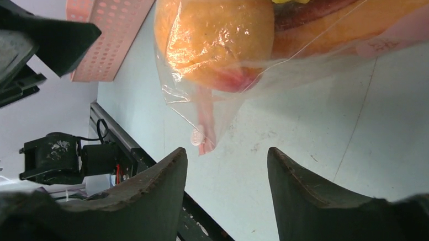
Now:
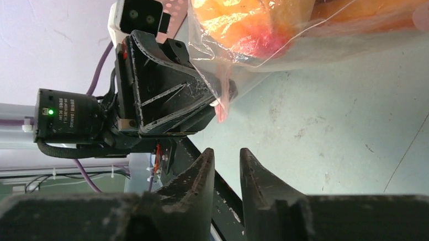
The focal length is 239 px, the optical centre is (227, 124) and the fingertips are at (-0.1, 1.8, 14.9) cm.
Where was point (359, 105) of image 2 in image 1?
[303, 120]
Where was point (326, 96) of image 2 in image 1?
[275, 114]
